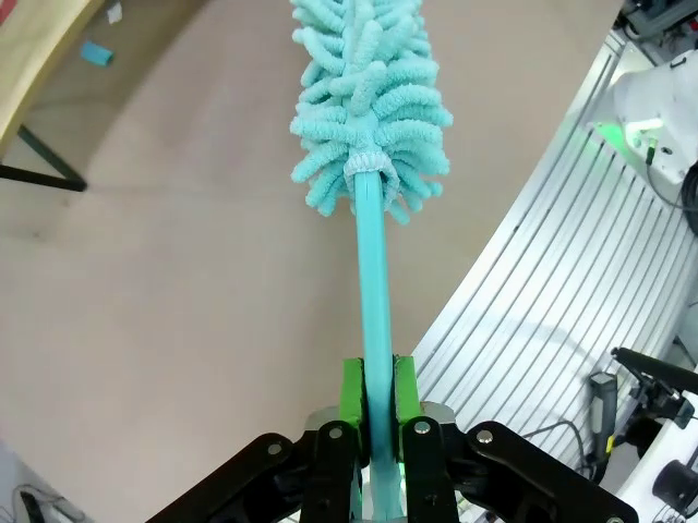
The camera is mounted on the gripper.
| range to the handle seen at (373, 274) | 0.134 m. |
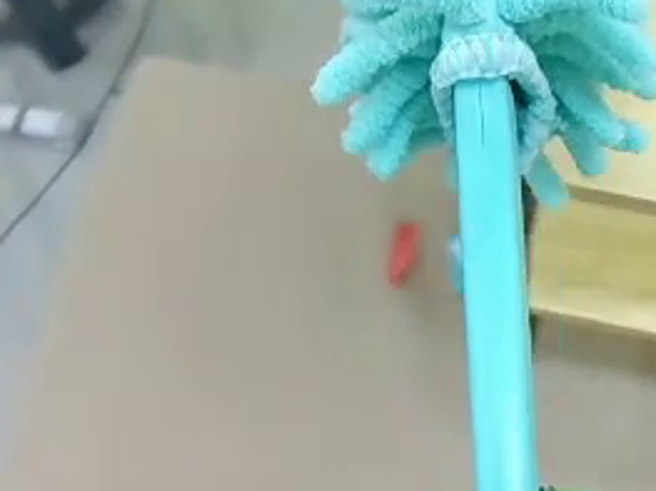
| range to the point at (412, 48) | 0.140 m. |
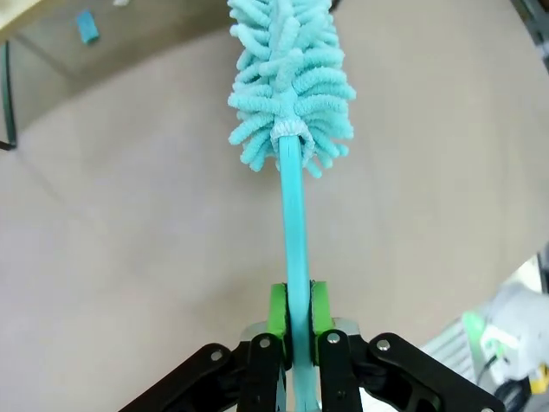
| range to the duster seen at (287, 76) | 0.129 m. |
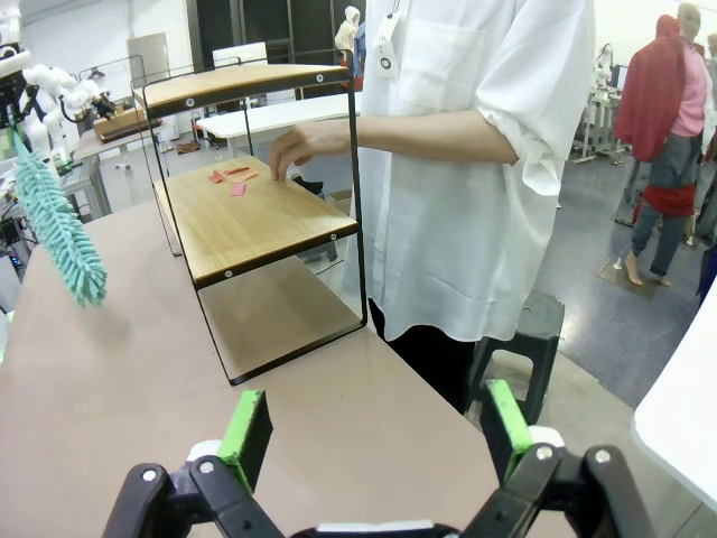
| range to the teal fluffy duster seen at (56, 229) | 0.483 m. |
